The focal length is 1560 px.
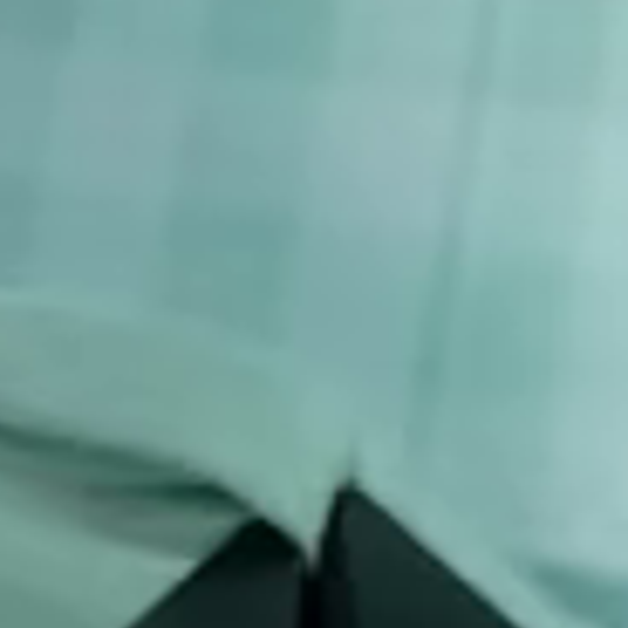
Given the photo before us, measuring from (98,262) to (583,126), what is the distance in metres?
0.148

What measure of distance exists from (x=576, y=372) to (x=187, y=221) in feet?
0.398

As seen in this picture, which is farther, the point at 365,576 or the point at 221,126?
the point at 221,126

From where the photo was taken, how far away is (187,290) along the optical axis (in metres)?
0.459

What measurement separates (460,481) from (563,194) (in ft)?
0.282

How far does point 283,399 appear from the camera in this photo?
0.452m

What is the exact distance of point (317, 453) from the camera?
448mm

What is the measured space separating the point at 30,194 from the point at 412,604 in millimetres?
335

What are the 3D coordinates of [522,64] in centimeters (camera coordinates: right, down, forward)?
(6.0, -7.2, 45.1)

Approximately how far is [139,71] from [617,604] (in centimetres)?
20.8

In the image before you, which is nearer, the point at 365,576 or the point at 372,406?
the point at 365,576

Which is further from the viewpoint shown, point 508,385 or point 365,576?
point 508,385

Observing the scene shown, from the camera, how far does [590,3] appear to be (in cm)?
45.0

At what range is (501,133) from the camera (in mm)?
450

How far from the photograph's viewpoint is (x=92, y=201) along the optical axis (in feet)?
1.537

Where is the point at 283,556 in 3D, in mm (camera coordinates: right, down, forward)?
(-3, 26, 172)

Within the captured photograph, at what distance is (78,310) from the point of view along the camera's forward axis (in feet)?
1.522

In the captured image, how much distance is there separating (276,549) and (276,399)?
277 millimetres

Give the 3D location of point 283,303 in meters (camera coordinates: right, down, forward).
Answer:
(-0.009, -0.003, 0.453)

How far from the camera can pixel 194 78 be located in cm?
46.9

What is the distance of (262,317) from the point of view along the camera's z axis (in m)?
0.453
